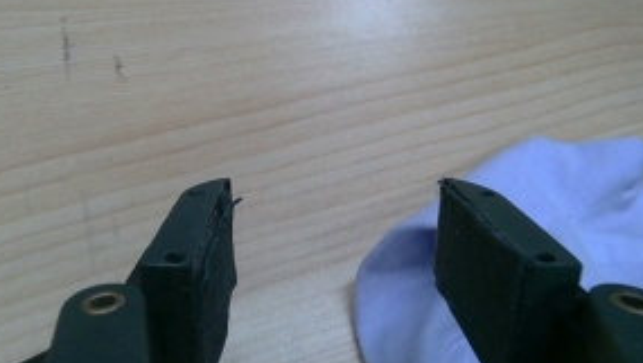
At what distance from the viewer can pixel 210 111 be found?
19.9 centimetres

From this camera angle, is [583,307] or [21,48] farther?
[21,48]

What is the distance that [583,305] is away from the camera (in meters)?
0.070

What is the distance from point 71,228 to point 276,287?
73 mm

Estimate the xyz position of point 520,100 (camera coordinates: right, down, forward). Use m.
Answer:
(0.089, -0.037, 0.229)

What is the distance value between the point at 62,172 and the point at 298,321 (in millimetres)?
102

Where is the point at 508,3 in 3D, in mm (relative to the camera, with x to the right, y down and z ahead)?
(99, -95, 271)

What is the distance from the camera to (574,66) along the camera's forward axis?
0.815ft

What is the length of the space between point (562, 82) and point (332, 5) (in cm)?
11.6

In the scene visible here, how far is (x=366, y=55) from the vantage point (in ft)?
0.760

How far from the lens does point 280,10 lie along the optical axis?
24.1cm

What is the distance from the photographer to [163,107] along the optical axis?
0.197 meters

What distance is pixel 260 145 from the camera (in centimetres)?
19.3

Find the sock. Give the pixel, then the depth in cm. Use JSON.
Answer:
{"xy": [612, 224], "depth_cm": 19.0}

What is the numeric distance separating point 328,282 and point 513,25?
0.177 m

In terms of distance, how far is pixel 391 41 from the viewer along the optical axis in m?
0.240

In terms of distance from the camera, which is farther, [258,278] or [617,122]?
[617,122]

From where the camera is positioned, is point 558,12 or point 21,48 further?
point 558,12
